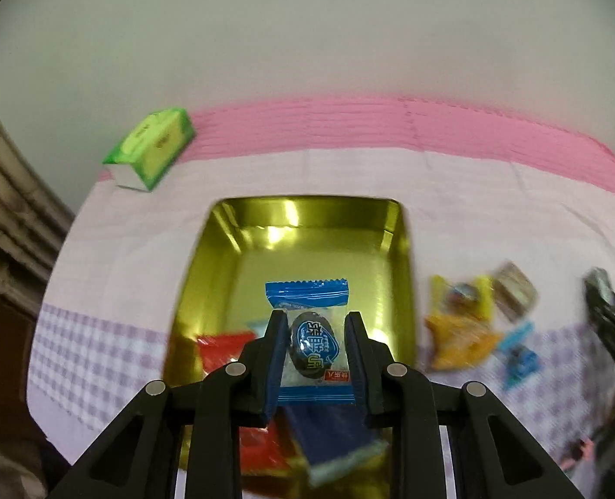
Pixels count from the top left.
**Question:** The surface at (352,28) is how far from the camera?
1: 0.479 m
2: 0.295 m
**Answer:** 2: 0.295 m

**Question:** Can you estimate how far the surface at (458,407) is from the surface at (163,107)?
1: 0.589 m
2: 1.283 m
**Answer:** 1: 0.589 m

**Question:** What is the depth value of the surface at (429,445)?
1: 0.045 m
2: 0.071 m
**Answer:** 1: 0.045 m

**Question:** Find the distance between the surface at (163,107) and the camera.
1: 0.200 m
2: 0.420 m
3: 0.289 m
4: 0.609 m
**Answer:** 2: 0.420 m

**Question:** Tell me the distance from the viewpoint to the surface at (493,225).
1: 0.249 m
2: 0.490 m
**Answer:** 1: 0.249 m

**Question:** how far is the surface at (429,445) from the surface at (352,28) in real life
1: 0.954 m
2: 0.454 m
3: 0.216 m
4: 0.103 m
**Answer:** 2: 0.454 m

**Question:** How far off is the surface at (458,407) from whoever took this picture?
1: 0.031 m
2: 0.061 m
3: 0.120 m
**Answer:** 2: 0.061 m

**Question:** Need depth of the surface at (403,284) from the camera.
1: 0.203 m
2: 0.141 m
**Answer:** 1: 0.203 m

